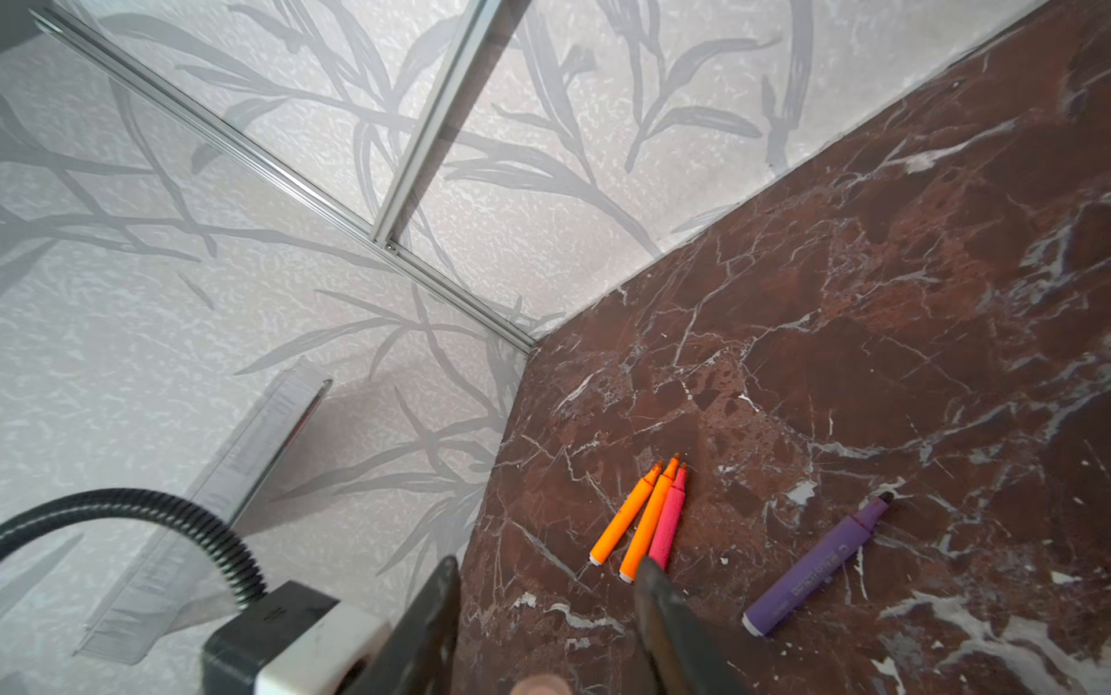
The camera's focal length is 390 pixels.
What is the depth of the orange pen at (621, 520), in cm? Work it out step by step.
Actual size ≈ 11.9 cm
Endpoints: (592, 563), (660, 465)
Apparent size = √((660 − 592)² + (563 − 465)²) = 119 px
Distance from the camera = focal length × actual size ÷ apparent size = 390 × 11.9 ÷ 119 = 39.0 cm
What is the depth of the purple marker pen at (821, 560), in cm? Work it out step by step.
Actual size ≈ 12.4 cm
Endpoints: (748, 629), (893, 494)
Apparent size = √((893 − 748)² + (629 − 494)²) = 198 px
Distance from the camera = focal length × actual size ÷ apparent size = 390 × 12.4 ÷ 198 = 24.4 cm
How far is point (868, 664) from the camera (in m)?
0.219
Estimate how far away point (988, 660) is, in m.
0.188
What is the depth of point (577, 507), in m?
0.490
